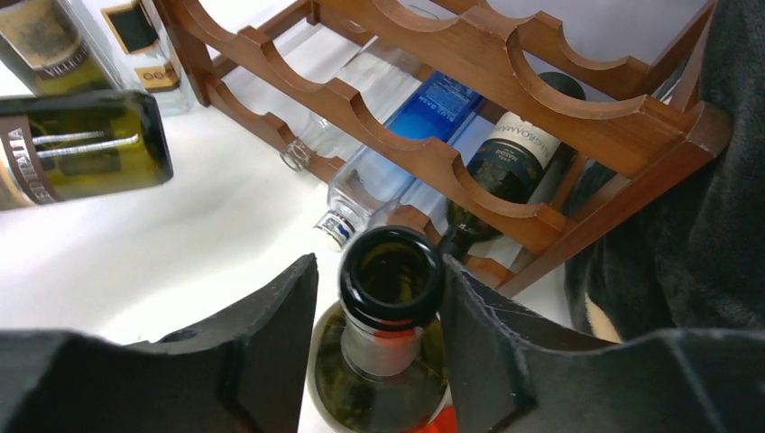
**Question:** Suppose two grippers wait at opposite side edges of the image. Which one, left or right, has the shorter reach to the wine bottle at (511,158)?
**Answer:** Right.

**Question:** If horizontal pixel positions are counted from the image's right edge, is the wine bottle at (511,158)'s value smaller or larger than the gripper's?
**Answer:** Smaller.

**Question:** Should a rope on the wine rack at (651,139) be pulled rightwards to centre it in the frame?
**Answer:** No.

